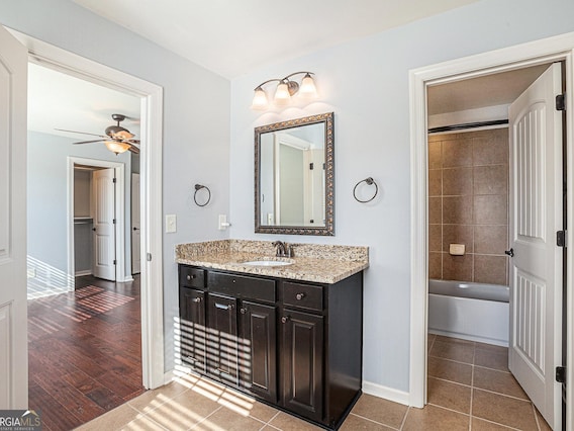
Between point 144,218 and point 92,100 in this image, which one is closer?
point 144,218

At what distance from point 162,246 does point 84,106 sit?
7.77 ft

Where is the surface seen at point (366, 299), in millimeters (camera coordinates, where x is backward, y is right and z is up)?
(-2055, 538, -570)

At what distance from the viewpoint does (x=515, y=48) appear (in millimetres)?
1592

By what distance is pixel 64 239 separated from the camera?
16.2ft

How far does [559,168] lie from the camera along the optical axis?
1612 mm

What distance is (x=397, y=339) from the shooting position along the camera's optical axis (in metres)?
1.94

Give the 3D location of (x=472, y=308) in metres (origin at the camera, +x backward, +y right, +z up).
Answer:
(-2.80, 1.74, -0.87)

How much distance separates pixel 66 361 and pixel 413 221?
9.42 ft

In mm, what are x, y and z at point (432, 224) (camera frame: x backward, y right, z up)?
(-3704, 1786, -107)

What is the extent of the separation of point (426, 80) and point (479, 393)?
2.05m

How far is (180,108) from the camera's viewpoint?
236 cm

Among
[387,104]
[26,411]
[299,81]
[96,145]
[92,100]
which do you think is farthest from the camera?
[96,145]

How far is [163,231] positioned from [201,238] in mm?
348

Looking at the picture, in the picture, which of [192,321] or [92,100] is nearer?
[192,321]

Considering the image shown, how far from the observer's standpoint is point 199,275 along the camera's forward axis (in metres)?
2.19

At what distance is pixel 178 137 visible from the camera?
92.0 inches

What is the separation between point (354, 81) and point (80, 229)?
5980mm

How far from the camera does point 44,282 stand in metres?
4.67

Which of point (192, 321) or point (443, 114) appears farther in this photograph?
point (443, 114)

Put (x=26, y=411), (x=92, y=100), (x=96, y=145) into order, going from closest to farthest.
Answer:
(x=26, y=411) < (x=92, y=100) < (x=96, y=145)

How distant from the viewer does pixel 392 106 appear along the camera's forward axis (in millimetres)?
1950

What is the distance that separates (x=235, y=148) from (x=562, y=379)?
106 inches
